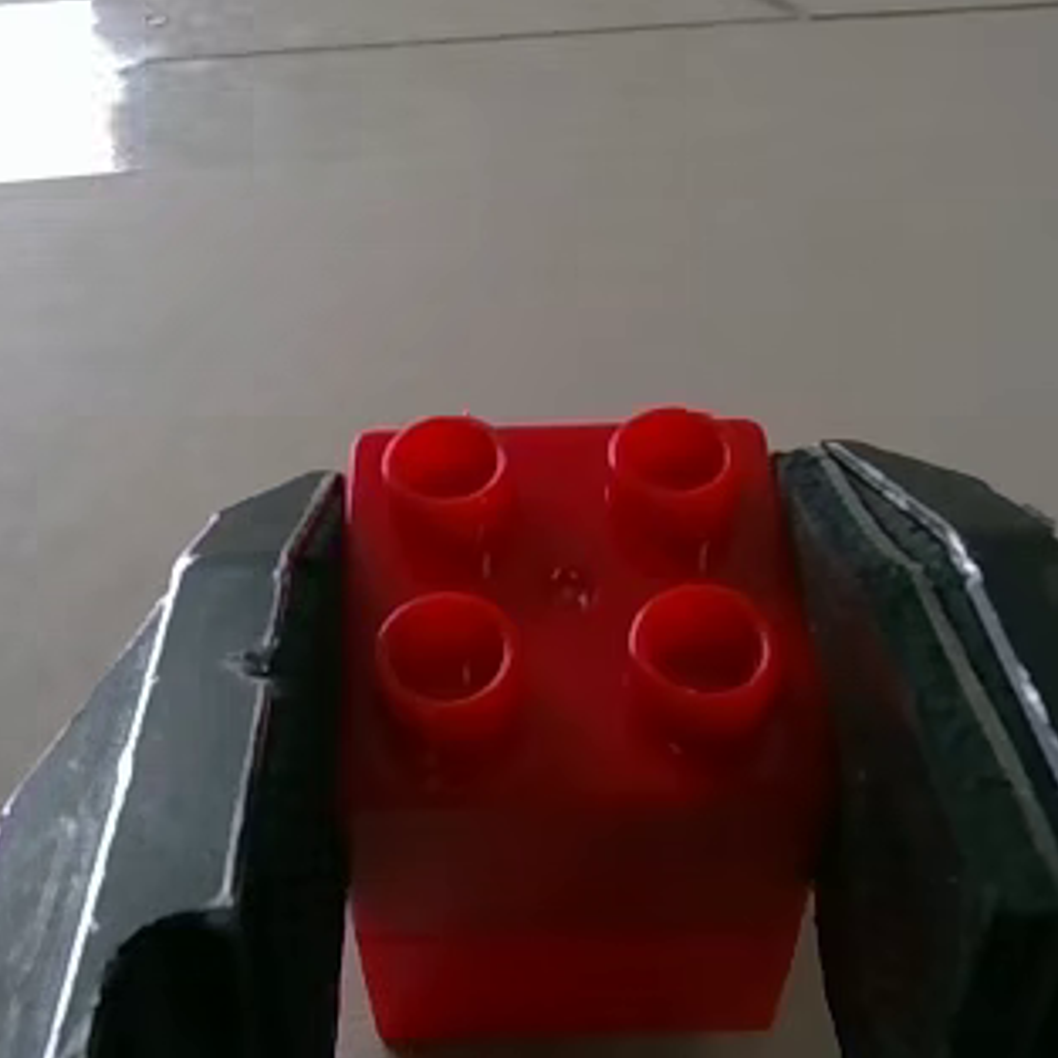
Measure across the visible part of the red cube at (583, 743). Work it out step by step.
Real size ≈ 4.4 cm
Edges: (574, 426), (593, 1031)
Size in the image = √((593 - 574)² + (1031 - 426)²) = 605 px
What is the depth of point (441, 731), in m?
0.074
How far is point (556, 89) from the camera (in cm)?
20.4
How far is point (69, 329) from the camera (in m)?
0.163
